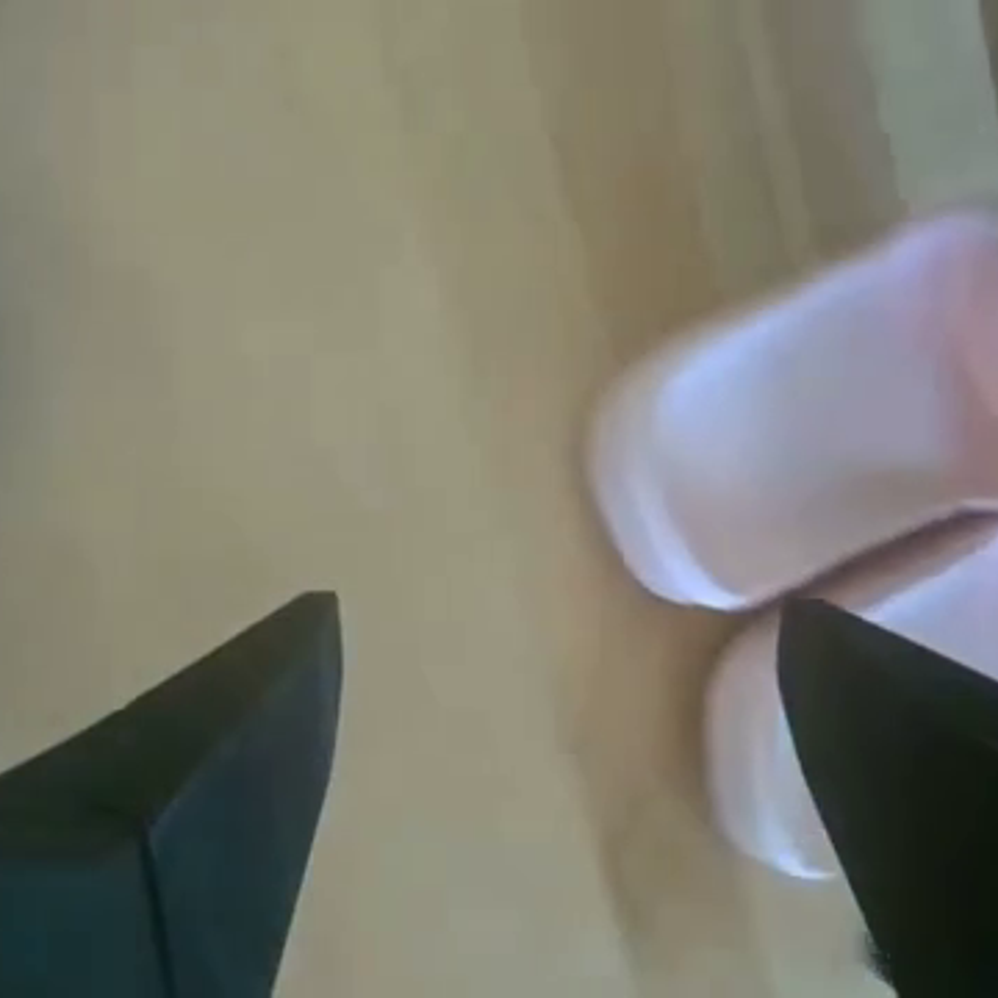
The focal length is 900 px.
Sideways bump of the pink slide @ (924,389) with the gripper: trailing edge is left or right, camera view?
left
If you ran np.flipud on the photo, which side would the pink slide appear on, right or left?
right
